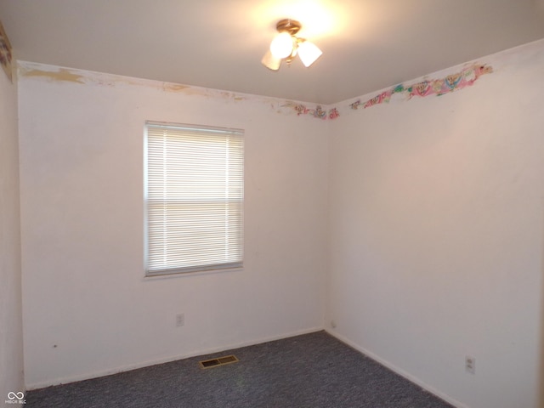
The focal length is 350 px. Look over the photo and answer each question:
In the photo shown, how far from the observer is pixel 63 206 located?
2.62 m

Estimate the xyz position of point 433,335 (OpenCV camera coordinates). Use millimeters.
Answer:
(1211, 988, 2646)

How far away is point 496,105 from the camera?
2244mm

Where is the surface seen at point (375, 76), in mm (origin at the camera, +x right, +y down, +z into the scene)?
(799, -983, 2723)

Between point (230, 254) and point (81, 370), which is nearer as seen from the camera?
point (81, 370)

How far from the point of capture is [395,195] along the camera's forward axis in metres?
2.96

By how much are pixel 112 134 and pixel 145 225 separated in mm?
768

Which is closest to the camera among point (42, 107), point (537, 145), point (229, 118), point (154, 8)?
point (154, 8)

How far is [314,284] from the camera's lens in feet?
12.2

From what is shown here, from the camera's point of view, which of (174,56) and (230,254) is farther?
(230,254)

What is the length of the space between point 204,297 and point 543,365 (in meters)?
2.47

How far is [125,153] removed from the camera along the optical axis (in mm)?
2807

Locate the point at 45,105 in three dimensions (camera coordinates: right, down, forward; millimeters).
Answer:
(-1643, -712, 2553)

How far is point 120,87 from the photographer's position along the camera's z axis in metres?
2.77

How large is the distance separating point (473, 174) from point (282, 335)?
2.30 metres

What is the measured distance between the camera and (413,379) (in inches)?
110

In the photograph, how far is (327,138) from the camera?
12.2 ft

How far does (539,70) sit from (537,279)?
1.22 m

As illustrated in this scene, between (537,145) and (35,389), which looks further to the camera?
(35,389)

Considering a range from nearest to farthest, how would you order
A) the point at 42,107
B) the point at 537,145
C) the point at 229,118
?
the point at 537,145 → the point at 42,107 → the point at 229,118

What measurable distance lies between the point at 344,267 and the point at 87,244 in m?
2.31

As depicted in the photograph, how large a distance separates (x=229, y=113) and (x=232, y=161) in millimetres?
437

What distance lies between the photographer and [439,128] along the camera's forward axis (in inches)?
102
